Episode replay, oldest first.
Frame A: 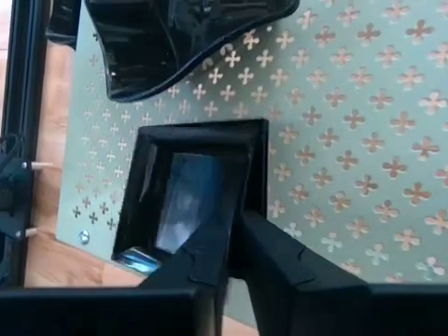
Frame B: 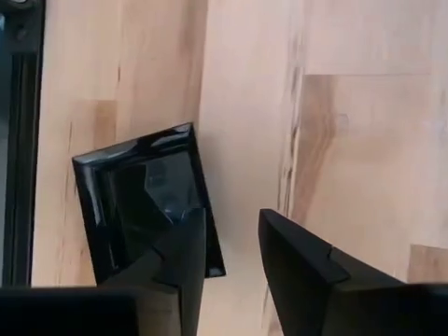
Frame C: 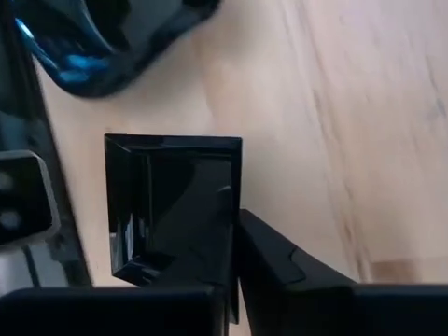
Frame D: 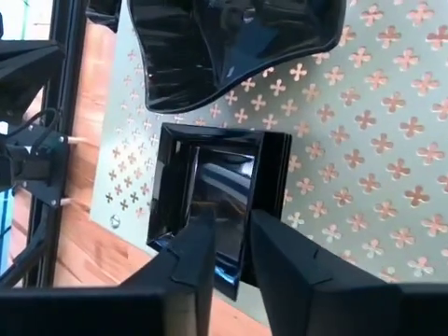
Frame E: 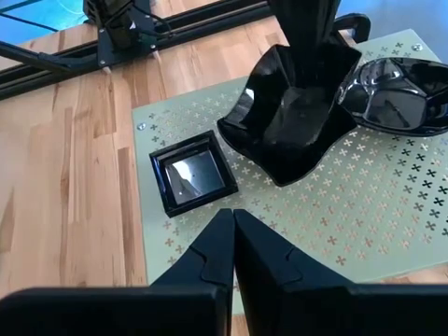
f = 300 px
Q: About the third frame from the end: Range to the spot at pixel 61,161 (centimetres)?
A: Roughly 16.0 cm
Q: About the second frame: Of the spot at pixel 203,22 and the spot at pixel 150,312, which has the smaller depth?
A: The spot at pixel 150,312
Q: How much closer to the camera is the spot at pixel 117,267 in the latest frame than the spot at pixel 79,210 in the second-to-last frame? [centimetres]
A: 8.1 cm
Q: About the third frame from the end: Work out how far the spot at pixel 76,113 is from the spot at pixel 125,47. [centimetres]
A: Roughly 5.3 cm
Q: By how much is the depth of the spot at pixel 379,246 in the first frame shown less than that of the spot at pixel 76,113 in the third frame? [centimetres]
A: 3.7 cm
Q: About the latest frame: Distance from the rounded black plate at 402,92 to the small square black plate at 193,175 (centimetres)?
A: Roughly 19.8 cm
